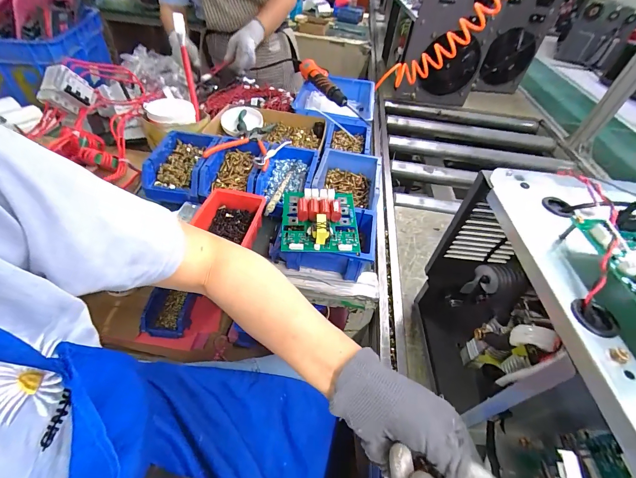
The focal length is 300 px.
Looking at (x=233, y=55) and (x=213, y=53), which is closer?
(x=233, y=55)

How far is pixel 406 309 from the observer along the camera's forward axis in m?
0.49

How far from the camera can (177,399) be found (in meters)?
0.42

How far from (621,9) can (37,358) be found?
2432 mm

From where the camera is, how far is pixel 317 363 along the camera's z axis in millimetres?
271

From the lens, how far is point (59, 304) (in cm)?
19.1

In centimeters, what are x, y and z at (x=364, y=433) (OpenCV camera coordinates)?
(3.8, 15.9, 24.4)

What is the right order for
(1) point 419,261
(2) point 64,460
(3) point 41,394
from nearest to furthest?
1. (3) point 41,394
2. (2) point 64,460
3. (1) point 419,261

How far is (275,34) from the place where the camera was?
1.02 m

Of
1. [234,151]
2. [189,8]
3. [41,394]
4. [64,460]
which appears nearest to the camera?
[41,394]

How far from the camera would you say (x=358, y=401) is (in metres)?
0.25

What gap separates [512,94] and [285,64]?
2.919 ft

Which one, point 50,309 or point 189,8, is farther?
point 189,8

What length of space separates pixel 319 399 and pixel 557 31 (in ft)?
8.19

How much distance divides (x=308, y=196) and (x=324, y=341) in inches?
10.24

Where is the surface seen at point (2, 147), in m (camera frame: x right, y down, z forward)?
(-0.177, -0.051, 0.168)

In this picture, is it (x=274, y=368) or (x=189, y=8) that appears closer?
(x=274, y=368)

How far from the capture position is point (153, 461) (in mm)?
340

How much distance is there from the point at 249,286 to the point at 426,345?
31.4cm

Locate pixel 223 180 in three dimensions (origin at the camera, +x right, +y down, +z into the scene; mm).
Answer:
(-184, -113, 583)

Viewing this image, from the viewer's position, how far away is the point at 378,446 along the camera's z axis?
24.5 centimetres

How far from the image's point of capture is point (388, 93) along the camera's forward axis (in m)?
1.09

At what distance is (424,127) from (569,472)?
1.02 m
